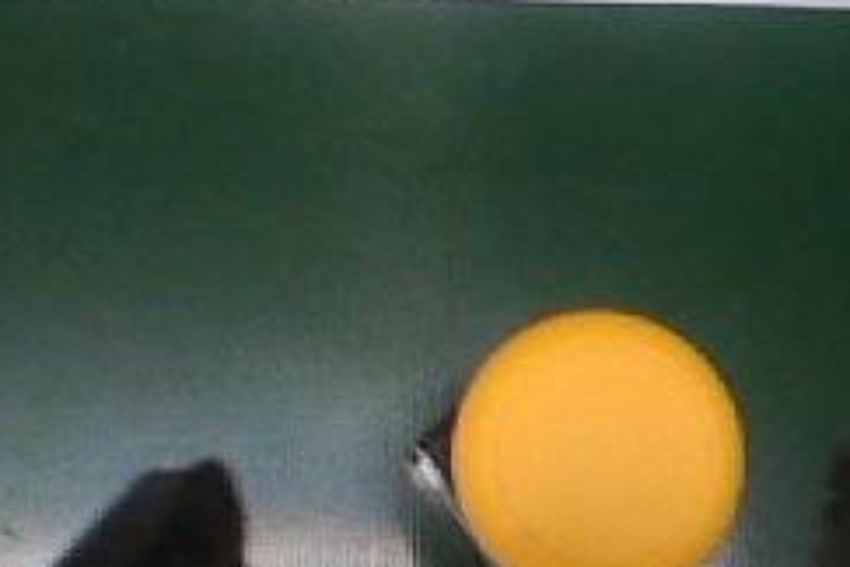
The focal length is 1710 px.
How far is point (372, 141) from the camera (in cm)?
30.1
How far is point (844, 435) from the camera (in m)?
0.30
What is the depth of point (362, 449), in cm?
28.9
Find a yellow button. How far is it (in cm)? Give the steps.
Position in the image: (592, 439)
Edges: (452, 460), (743, 460)
Size in the image = 743 - 452 = 291 px
True size ~ 3.3 cm
Distance from the camera = focal length * true size / size in the image = 1710 * 3.3 / 291 = 19.4 cm
